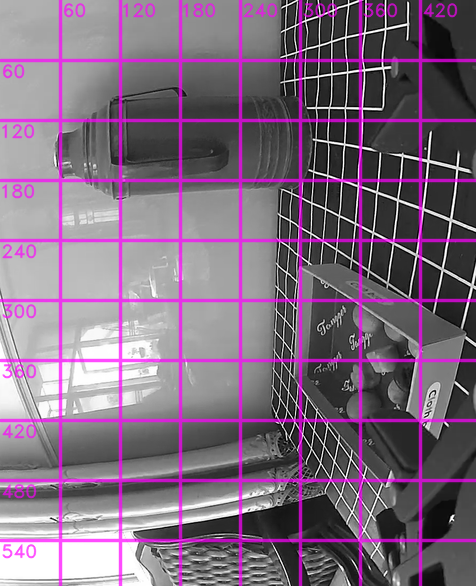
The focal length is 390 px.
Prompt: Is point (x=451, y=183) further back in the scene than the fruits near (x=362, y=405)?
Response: No.

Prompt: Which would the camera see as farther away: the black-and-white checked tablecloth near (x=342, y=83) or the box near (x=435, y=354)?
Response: black-and-white checked tablecloth

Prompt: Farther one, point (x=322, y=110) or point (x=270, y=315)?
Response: point (x=270, y=315)

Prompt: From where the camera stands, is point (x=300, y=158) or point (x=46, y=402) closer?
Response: point (x=300, y=158)

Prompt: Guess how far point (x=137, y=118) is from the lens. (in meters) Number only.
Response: 0.462

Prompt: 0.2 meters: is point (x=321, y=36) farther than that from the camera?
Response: Yes.

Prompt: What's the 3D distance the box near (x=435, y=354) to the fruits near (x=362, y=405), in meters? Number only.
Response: 0.152

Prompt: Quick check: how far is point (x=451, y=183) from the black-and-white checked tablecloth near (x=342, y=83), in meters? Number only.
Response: 0.217

